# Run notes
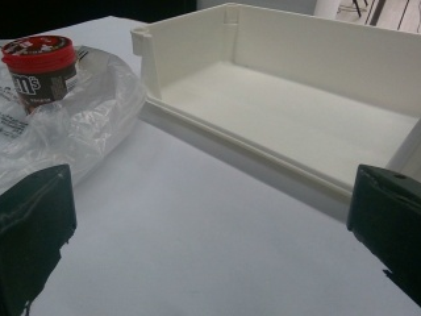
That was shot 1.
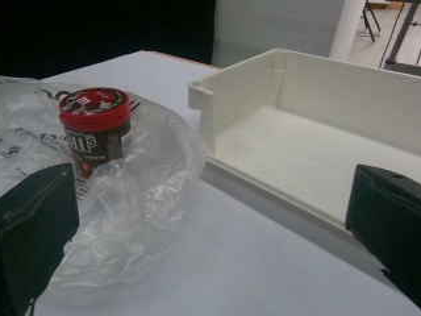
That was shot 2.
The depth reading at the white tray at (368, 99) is 0.359 m.
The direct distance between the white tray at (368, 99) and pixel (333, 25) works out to 1.425 m.
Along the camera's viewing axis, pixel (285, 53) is 0.398 m out.
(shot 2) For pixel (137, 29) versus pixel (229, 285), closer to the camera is pixel (229, 285).
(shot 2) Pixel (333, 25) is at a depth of 1.556 m.
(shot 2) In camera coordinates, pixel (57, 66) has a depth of 1.116 m.
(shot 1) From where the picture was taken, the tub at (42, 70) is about 0.251 m away.
